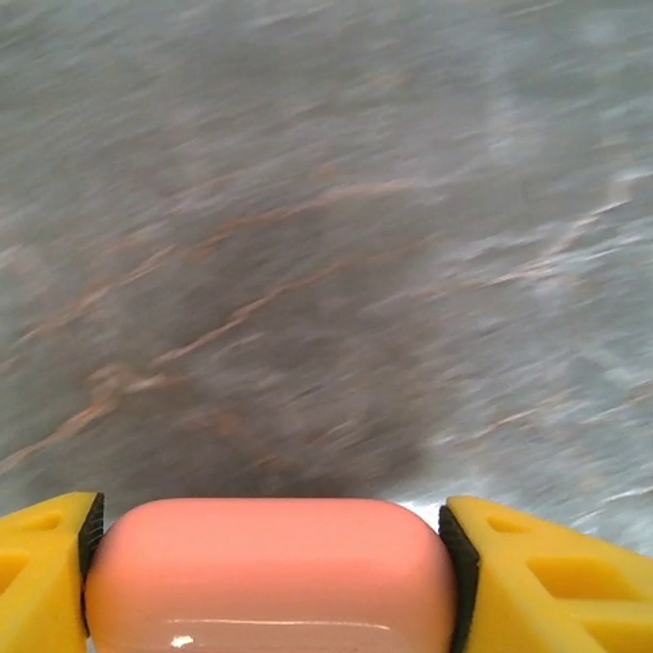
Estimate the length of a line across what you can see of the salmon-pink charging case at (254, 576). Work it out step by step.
True size ~ 5.0 cm
Endpoints: (89, 576), (453, 576)
Apparent size = 453 - 89 = 364 px
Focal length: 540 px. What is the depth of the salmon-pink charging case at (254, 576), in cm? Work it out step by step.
Depth = focal length * true size / apparent size = 540 * 5.0 / 364 = 7.4 cm
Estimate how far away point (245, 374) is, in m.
0.105
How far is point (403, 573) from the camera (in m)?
0.070
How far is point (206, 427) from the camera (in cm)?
10.6
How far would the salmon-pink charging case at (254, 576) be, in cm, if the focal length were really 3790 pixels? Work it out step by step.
Depth = focal length * true size / apparent size = 3790 * 5.0 / 364 = 52.1 cm
